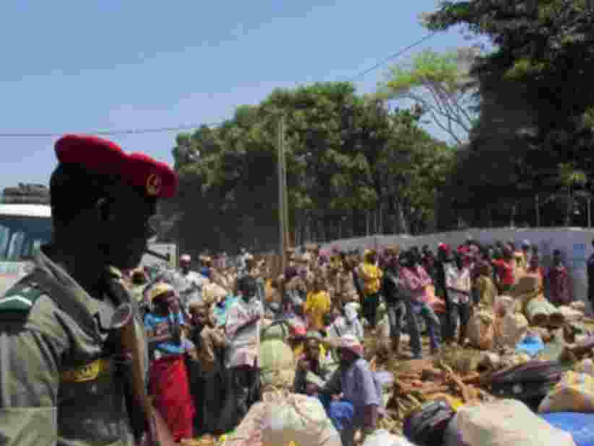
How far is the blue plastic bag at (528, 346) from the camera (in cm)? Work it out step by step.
Endpoints: (515, 345), (544, 345)
Physical span ~ 35.4 cm
Apparent span = 544 - 515 = 29 px
Focal length ~ 660 px
Depth = focal length * physical span / apparent span = 660 * 35.4 / 29 = 805.7 cm
